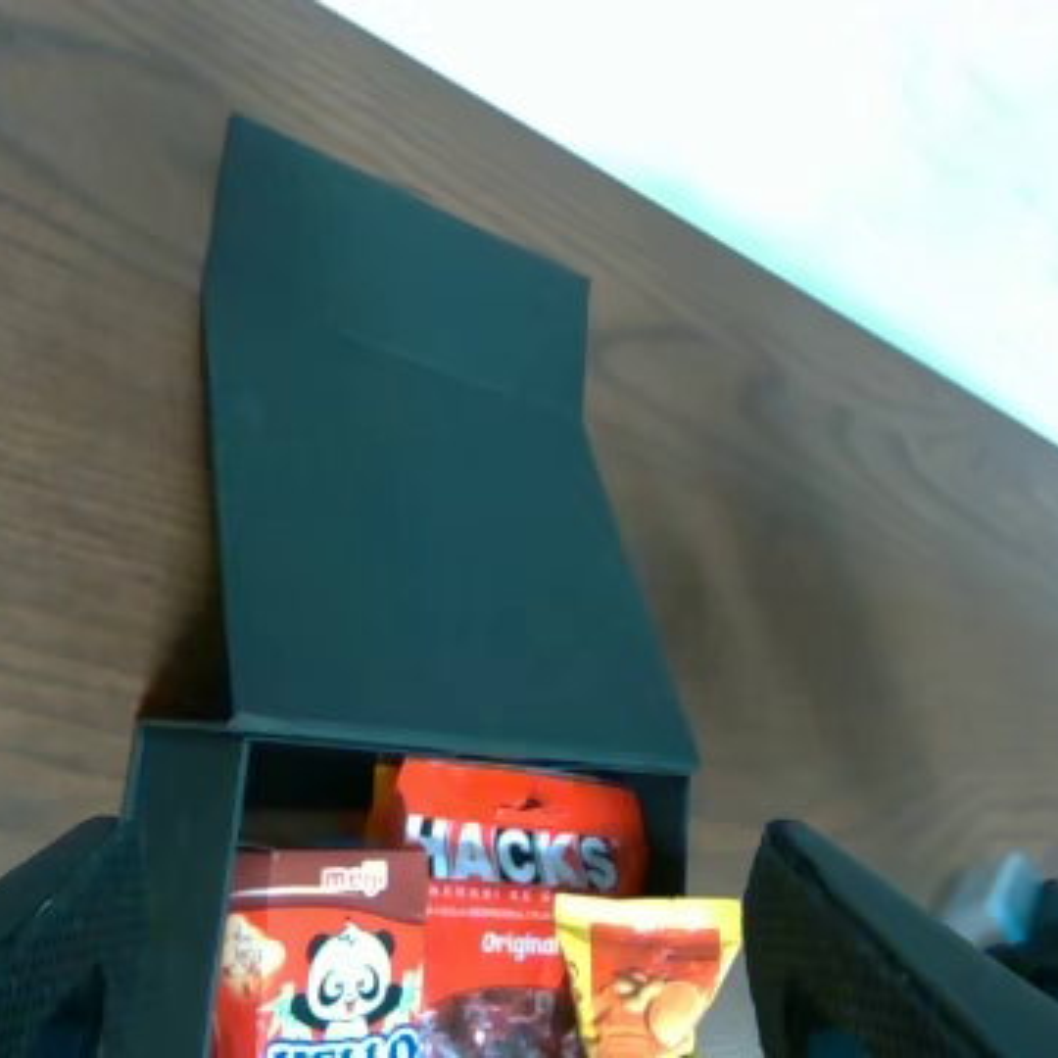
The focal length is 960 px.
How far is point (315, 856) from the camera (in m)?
0.280
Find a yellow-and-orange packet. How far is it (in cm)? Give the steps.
Pixel: (650, 950)
Endpoints: (571, 975), (724, 975)
Span in the image = 724 - 571 = 153 px
Physical span ≈ 5.3 cm
Depth = focal length × physical span / span in the image = 960 × 5.3 / 153 = 33.3 cm
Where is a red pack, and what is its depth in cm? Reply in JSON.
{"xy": [324, 927], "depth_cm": 27.7}
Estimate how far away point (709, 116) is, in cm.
48.3
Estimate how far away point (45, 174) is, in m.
0.336
